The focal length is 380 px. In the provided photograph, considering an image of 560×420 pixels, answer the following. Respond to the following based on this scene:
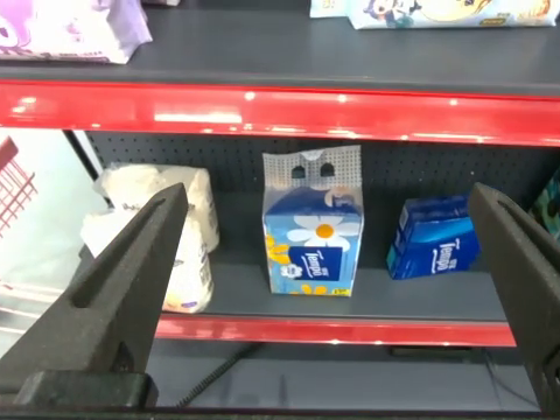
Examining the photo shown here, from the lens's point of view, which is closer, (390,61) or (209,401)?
(390,61)

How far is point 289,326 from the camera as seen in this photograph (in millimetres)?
616

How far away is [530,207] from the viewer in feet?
2.595

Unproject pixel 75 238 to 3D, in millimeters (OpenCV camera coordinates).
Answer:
(-682, 97, 1323)

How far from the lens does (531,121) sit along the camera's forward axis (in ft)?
0.997

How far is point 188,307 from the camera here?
619 millimetres

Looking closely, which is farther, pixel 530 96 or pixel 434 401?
pixel 434 401

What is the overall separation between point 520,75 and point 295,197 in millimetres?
287

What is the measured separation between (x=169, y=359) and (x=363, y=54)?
2.885 feet

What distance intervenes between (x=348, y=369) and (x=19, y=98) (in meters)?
0.858

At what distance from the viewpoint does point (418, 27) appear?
374mm

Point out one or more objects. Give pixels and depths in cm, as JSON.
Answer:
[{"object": "blue tissue box", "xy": [313, 238], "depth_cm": 52.9}, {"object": "dark blue pack", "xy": [436, 238], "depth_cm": 57.2}]

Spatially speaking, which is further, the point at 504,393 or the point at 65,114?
the point at 504,393

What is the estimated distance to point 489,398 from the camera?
87.3 cm

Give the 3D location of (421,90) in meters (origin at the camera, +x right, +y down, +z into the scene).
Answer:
(0.116, -0.097, 0.310)

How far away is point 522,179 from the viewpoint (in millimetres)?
746

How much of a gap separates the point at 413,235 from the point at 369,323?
16.1 cm

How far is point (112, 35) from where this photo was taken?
0.321 m
